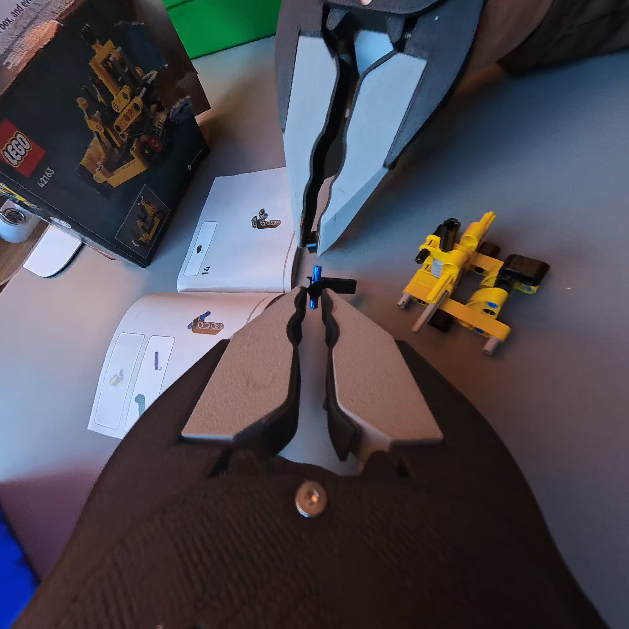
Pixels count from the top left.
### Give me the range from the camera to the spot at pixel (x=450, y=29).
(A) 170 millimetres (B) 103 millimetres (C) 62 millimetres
(B) 103 millimetres

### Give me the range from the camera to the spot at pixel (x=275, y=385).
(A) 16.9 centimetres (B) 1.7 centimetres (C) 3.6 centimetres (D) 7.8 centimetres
(D) 7.8 centimetres

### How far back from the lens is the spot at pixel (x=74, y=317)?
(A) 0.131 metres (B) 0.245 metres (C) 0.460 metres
(B) 0.245 metres

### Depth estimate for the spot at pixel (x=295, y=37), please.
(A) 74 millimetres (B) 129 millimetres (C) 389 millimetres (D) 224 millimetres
(B) 129 millimetres

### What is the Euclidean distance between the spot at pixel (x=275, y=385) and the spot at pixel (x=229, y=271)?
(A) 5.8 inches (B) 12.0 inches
(A) 5.8 inches

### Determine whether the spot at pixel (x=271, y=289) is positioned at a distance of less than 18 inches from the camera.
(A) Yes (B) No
(A) Yes

